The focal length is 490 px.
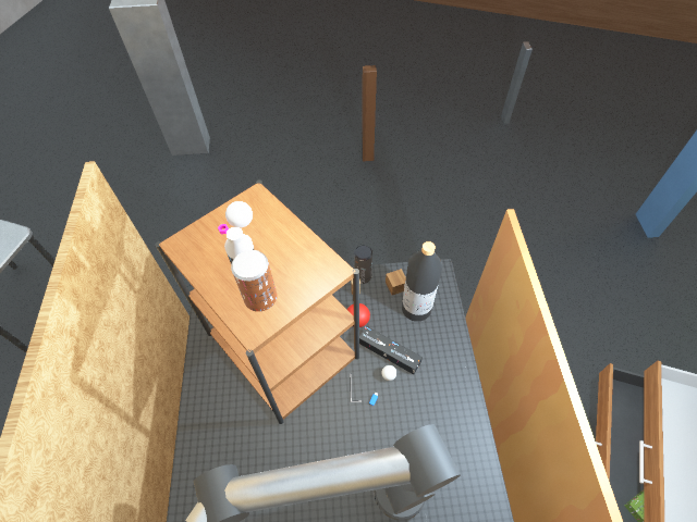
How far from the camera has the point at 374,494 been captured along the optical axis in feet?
3.827

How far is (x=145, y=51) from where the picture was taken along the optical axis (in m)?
2.509

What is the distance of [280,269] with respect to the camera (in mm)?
1010

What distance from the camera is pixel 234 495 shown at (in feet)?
3.294

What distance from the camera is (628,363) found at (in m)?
2.275

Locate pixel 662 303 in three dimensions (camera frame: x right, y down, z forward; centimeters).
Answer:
(156.3, 21.4, 244.6)

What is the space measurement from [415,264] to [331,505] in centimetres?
60.9

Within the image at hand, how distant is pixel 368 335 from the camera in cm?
136.4

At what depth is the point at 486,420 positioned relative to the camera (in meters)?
1.265

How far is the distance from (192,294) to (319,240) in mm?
394

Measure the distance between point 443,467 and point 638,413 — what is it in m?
1.281

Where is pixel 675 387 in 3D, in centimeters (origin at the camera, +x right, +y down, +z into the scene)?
(116.7, 45.2, 175.3)

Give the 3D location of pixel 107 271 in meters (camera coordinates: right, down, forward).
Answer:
(-0.558, 0.024, 1.138)

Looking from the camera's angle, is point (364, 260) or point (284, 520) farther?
point (364, 260)

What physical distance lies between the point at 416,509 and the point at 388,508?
6.4 centimetres

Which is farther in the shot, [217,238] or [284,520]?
[284,520]

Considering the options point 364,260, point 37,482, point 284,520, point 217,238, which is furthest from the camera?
point 364,260

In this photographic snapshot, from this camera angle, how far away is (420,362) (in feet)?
4.440

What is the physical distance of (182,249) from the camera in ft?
3.422

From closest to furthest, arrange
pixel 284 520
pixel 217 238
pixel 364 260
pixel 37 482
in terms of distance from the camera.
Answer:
1. pixel 37 482
2. pixel 217 238
3. pixel 284 520
4. pixel 364 260

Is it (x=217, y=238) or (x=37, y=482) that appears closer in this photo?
(x=37, y=482)

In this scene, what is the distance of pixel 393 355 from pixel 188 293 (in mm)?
558

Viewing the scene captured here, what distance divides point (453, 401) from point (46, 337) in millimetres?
945
